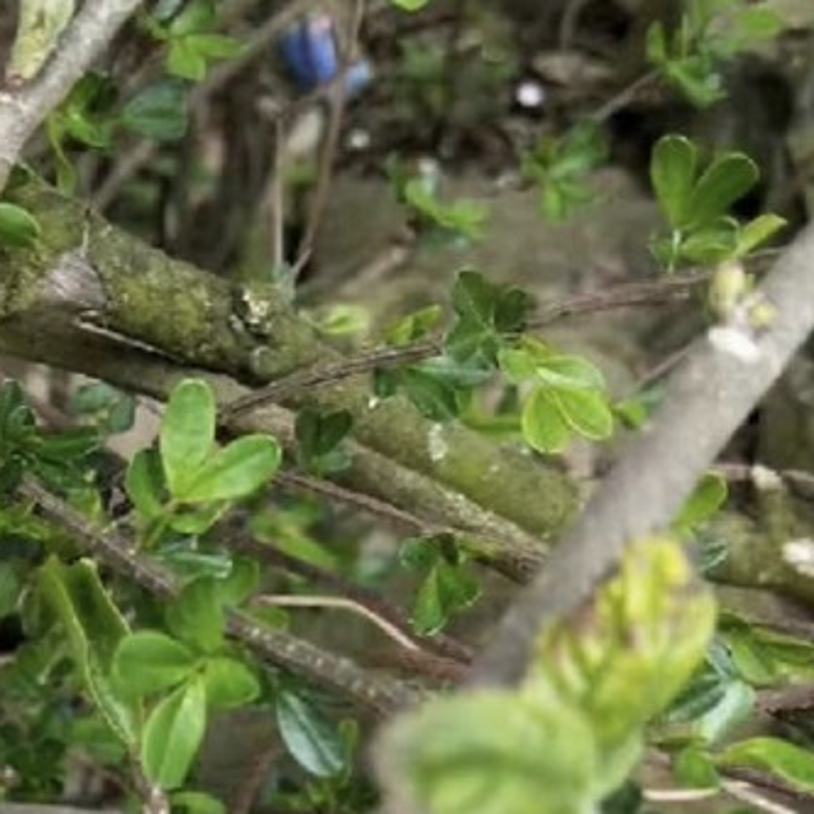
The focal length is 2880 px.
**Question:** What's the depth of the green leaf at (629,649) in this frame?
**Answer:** roughly 32.8 cm

